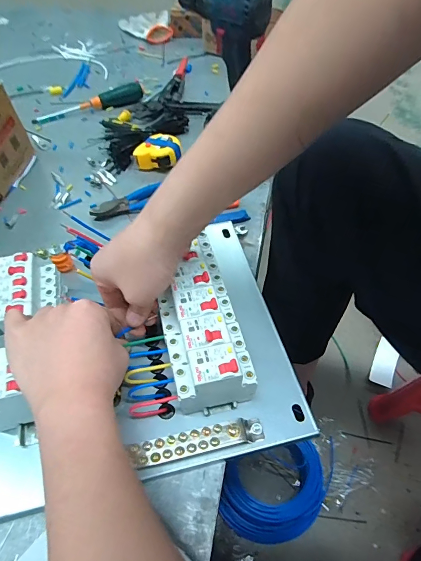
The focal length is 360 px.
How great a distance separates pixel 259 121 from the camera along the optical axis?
0.294 metres

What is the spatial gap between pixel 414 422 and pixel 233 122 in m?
0.808

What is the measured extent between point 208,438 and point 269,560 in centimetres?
47.7

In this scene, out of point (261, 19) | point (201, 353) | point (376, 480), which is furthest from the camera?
point (376, 480)

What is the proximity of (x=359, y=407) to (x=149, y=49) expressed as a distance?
1.048 m

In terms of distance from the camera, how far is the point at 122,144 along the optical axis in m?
0.696

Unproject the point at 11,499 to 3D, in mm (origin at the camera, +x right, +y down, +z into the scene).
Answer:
(-187, 206, 313)

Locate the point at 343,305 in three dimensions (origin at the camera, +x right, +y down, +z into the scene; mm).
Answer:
(187, 39, 511)

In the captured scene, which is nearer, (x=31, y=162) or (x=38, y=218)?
(x=38, y=218)

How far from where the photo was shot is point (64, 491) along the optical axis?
205 mm

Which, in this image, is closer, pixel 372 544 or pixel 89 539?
pixel 89 539

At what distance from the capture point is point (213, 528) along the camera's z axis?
0.299 metres

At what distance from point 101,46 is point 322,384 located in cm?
102.8

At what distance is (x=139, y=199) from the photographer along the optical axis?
24.15 inches

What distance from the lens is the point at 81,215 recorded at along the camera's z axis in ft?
1.973

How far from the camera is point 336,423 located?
790mm

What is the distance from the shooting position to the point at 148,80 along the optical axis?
939 mm

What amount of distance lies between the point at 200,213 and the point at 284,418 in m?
0.217

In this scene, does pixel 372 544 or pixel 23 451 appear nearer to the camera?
pixel 23 451

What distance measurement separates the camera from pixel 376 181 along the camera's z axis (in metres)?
0.416

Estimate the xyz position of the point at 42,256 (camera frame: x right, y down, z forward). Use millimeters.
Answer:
(-216, -26, 484)

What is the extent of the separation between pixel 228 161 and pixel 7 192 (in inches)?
19.01

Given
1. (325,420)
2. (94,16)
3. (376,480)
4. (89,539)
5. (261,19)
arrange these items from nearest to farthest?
(89,539) → (261,19) → (376,480) → (325,420) → (94,16)
